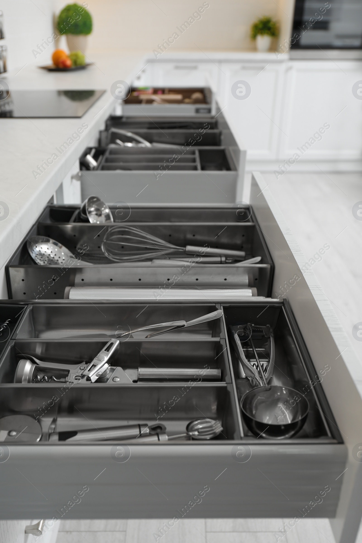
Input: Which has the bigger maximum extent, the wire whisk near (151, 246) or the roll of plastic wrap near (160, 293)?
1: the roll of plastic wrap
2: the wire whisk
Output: 1
